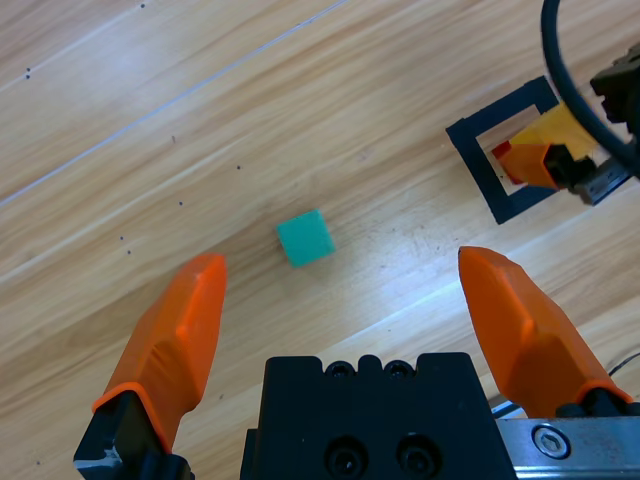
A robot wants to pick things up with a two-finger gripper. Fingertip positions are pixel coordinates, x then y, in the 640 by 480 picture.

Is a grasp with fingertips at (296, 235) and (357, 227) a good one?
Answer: No

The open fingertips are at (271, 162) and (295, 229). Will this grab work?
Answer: No

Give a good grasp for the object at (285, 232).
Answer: [[277, 251], [339, 225]]

